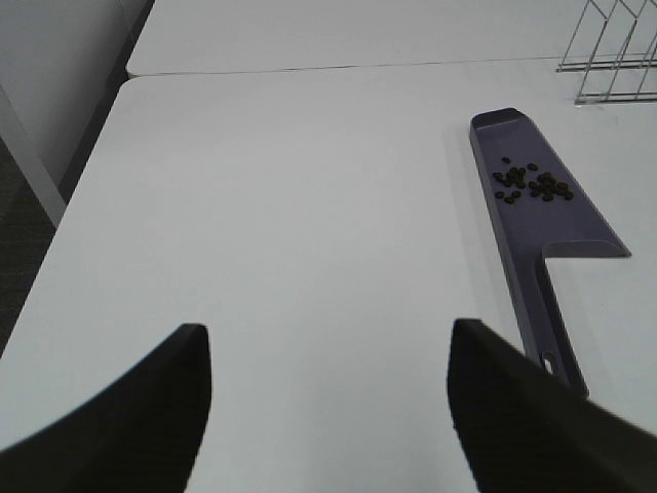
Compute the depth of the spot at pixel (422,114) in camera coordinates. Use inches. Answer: 24.3in
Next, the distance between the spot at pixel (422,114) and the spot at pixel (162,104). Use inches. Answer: 12.9in
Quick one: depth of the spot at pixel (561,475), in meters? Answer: 0.069m
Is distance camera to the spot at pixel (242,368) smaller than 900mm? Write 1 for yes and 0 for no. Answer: 1
